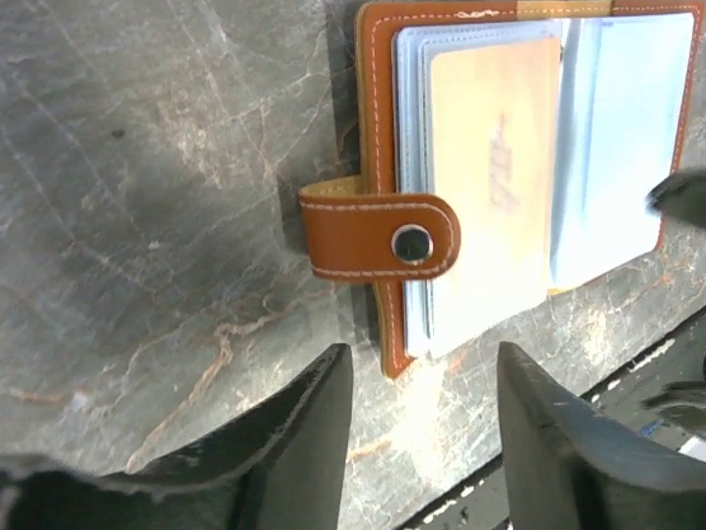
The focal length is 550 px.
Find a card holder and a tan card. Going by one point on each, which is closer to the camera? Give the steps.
Card holder: pixel (382, 231), depth ≈ 13.1 cm
Tan card: pixel (494, 83), depth ≈ 15.2 cm
Compare the depths: 13.1 < 15.2
Closer: card holder
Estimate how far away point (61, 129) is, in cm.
10.3
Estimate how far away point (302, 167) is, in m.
0.137
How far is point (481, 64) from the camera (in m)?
0.147
